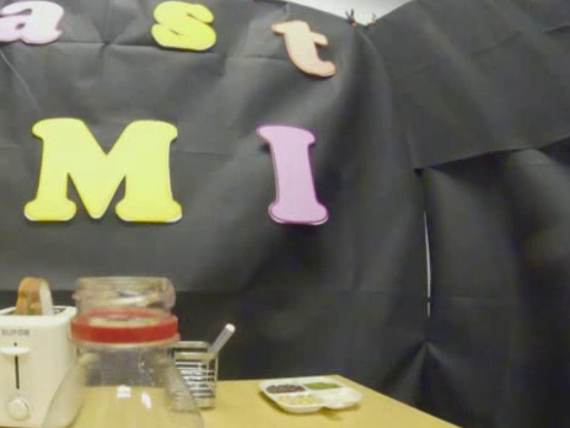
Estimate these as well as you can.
which is nearer, the white toaster at pixel column 21, row 364 or the utensil at pixel column 224, row 338
the white toaster
Find the depth of the small white tray at pixel column 310, row 394.
approx. 0.597 m
With the spot at pixel column 409, row 413 as zero, what's the depth of the spot at pixel column 439, row 295?
approx. 0.541 m
The spot at pixel column 156, row 107 — depth?
approx. 0.923 m
